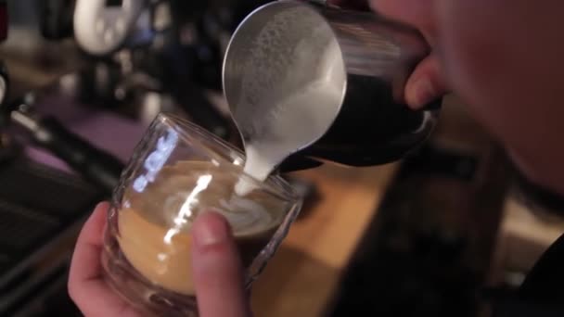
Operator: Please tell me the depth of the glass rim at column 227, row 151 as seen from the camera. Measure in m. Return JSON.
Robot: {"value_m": 0.453}
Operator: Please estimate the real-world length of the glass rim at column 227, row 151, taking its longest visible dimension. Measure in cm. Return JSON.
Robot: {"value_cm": 7.4}
